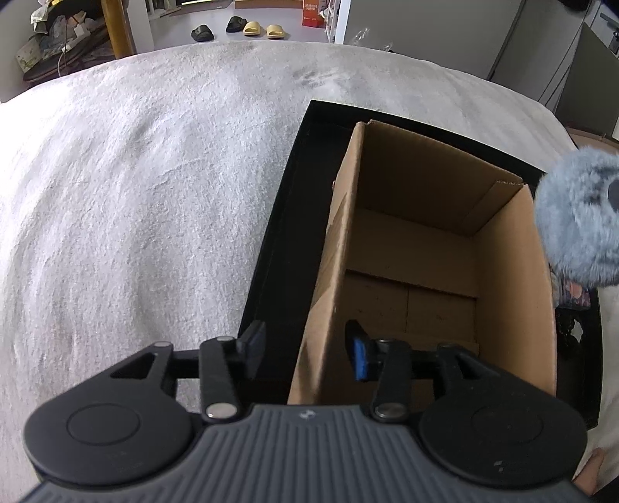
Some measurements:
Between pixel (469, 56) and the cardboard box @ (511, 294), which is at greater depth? Pixel (469, 56).
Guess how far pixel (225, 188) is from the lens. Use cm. Around 26.5 cm.
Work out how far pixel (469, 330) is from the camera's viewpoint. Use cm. Around 20.8 cm.
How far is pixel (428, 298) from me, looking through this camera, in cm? Around 21.7 cm.
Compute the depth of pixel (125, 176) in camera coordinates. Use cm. Around 27.3 cm.
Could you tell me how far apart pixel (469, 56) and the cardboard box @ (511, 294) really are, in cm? Around 161.6 cm.
